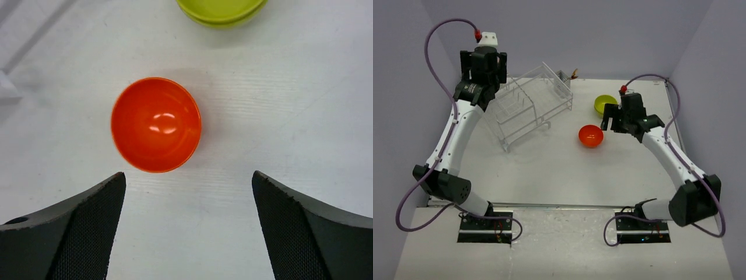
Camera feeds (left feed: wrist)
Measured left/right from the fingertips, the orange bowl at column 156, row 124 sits 4.5 centimeters left.
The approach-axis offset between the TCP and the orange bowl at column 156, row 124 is 13.4 centimeters.
